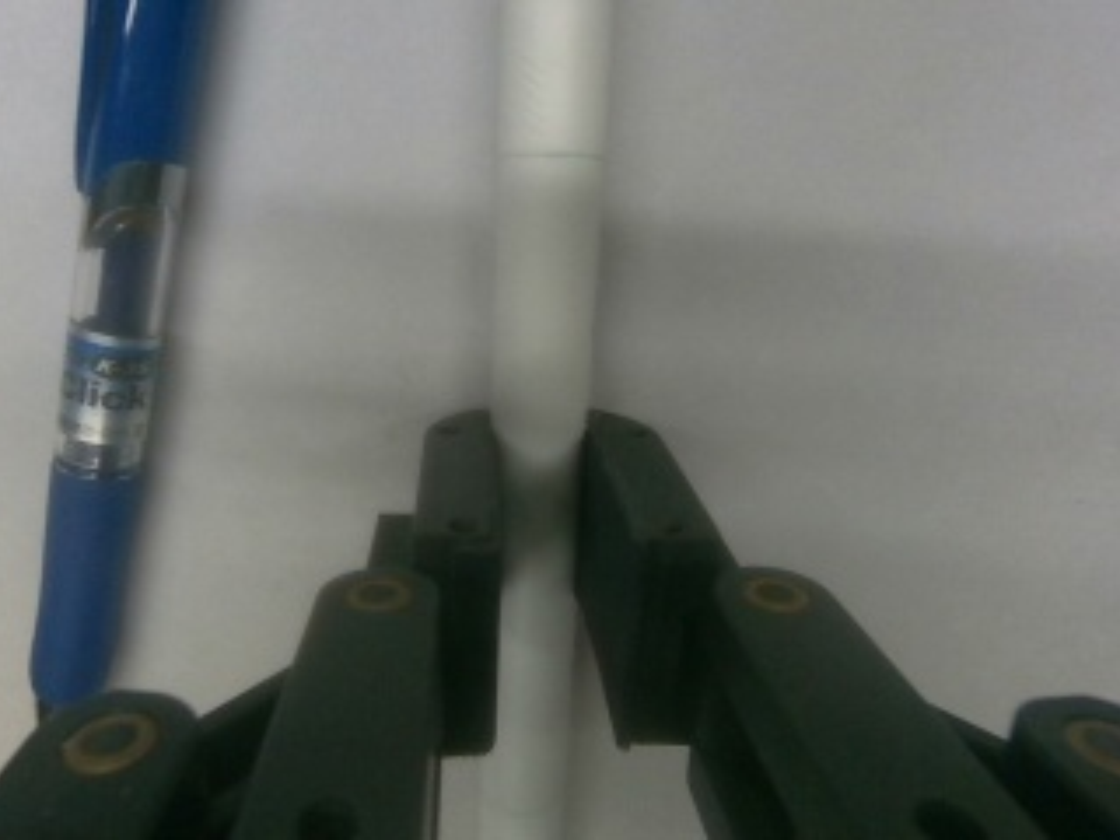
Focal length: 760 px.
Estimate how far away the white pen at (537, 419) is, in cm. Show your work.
Real size ≈ 1.0 cm
Edges: (491, 418), (582, 421)
Size in pixels = √((582 - 491)² + (421 - 418)²) = 91 px
Depth = focal length × real size / size in pixels = 760 × 1.0 / 91 = 8.4 cm
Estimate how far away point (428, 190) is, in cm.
10.1
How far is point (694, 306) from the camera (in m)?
0.103
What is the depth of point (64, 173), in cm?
10.4
